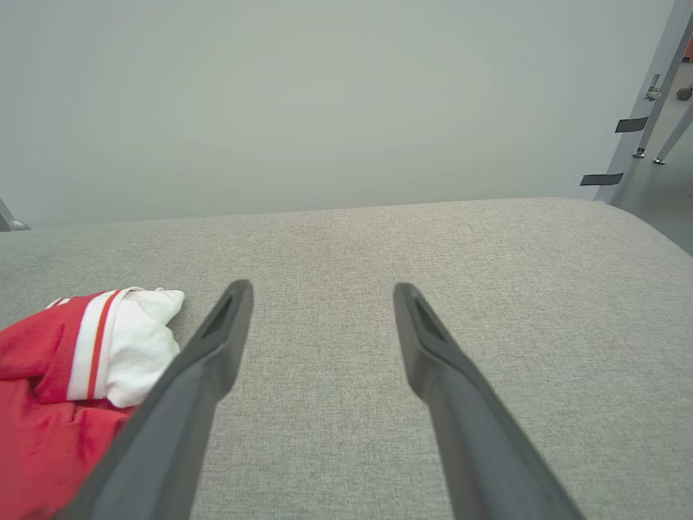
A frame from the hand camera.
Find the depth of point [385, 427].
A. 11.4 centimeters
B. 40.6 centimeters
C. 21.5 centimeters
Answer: C
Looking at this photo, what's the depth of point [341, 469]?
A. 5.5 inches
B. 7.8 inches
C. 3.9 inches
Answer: B
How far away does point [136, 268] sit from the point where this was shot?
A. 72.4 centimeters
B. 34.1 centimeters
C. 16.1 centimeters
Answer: B
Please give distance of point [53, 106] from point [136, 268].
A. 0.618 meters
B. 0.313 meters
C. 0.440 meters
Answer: C
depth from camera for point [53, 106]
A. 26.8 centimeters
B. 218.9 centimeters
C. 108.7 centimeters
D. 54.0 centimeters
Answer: D
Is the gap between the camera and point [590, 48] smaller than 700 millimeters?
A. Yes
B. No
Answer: A
